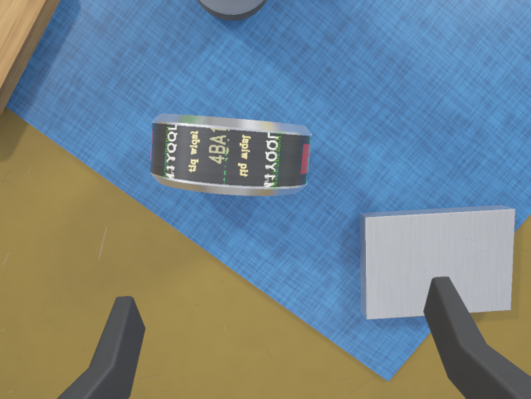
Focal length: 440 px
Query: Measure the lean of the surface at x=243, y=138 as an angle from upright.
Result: 83 degrees
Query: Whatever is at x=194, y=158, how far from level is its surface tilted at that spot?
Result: 22 degrees
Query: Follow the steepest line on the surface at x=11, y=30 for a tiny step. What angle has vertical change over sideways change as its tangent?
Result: 0 degrees
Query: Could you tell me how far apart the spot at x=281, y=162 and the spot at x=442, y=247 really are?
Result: 13.8 centimeters
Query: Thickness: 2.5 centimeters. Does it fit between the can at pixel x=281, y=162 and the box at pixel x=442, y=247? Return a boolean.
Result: true
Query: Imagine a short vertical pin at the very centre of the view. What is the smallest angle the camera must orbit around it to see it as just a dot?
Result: 9 degrees
